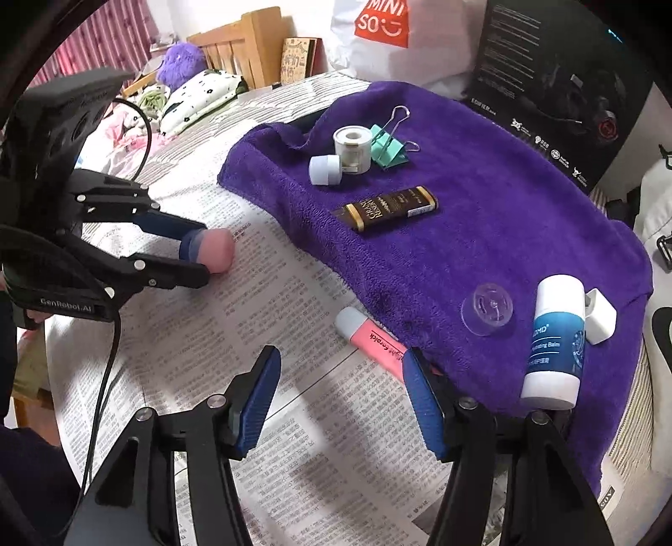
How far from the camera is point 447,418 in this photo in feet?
0.224

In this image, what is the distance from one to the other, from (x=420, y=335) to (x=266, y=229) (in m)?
0.127

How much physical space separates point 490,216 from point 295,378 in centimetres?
18.0

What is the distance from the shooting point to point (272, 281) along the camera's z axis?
15.9 centimetres

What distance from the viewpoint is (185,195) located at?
7.87 inches

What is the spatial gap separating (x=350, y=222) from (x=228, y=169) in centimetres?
12.0

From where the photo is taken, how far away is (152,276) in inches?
4.68

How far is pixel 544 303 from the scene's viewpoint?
0.116m

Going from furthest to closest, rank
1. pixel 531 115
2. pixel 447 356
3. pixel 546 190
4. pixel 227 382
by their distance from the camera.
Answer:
pixel 531 115
pixel 546 190
pixel 227 382
pixel 447 356

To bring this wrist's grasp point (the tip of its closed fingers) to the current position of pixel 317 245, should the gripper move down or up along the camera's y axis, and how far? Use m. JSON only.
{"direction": "up", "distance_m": 0.060}

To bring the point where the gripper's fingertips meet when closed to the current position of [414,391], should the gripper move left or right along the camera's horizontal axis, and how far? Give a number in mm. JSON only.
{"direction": "right", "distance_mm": 29}

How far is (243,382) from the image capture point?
0.081m

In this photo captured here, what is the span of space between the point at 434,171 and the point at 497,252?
0.087m

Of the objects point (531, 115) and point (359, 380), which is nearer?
point (359, 380)

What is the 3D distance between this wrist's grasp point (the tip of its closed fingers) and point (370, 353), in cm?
1.4

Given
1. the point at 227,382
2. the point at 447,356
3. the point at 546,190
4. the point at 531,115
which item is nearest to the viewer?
the point at 447,356

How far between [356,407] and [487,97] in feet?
1.236

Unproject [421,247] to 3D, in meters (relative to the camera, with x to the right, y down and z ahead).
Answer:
(0.051, -0.025, 0.160)

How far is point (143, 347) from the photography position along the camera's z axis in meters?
0.134

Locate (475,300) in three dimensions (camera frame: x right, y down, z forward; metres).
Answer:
(0.072, 0.007, 0.125)

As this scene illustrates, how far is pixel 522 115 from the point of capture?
208 mm

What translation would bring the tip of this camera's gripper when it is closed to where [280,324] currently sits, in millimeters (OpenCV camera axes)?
(-37, -14, 18)

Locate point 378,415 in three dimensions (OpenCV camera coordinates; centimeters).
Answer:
(1.9, 6.8, 12.2)

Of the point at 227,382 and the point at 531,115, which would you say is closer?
the point at 227,382

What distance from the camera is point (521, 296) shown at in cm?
14.2

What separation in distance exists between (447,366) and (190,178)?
268 mm

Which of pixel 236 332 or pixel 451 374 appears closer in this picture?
pixel 451 374
